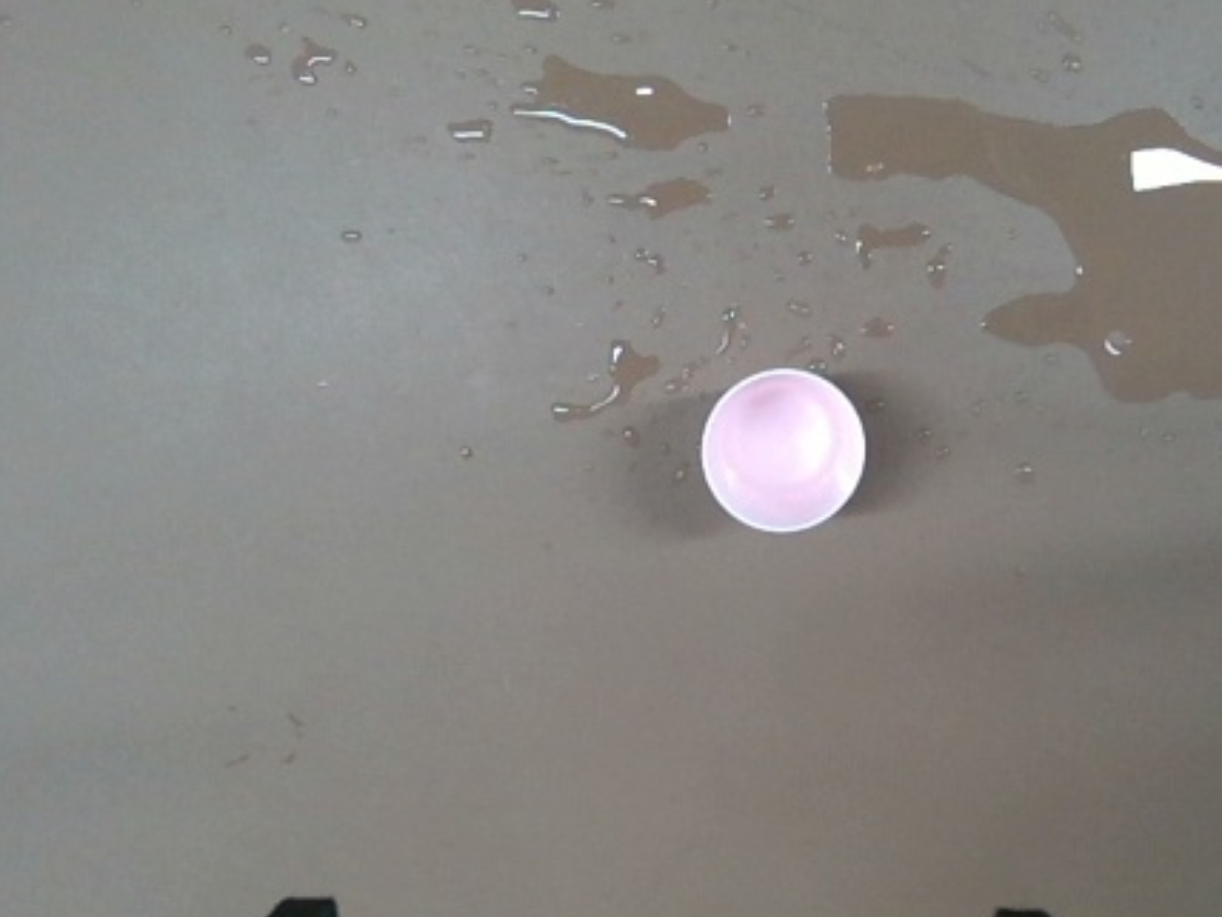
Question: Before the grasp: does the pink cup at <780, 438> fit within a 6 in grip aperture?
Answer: yes

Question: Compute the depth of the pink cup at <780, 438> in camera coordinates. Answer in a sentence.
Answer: The pink cup at <780, 438> appears at a camera distance of 56.8 cm.

